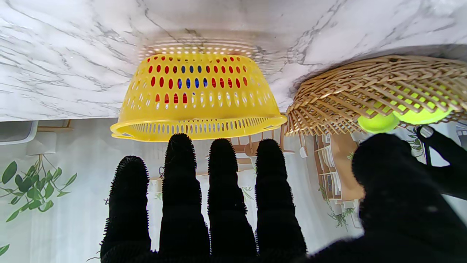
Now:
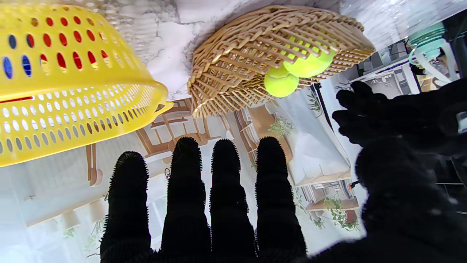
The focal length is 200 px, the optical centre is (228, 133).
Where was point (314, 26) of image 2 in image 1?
[435, 81]
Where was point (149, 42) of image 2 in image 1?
[272, 74]
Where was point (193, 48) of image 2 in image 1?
[303, 79]
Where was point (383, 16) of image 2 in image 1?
out of view
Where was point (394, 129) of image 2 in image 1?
out of view
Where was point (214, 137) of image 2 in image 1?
[288, 150]
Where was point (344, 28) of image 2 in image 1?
out of view
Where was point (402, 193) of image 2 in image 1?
on the gripper
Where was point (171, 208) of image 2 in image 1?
on the gripper
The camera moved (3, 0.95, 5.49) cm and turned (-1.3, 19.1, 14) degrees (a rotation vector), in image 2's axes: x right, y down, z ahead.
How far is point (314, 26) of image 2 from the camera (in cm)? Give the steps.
Match in image 1: (435, 81)
Lens distortion: too large to triangulate
Depth ≈ 20.9 cm
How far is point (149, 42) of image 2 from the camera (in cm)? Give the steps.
Match in image 1: (272, 74)
Lens distortion: small
Without the rotation = (272, 74) rotated by (1.3, -19.1, -14) degrees = (189, 69)
Disparity in x = 189 - 149 = 40 px
Pixels from centre = 189 - 228 = -39 px
Depth = (focal length × move right - pixels from centre × move ahead) / disparity = (200 × 3 - (-39) × 5.49) / 40 = (600 - (-214.11)) / 40 = 814.11 / 40 = 20.4 cm
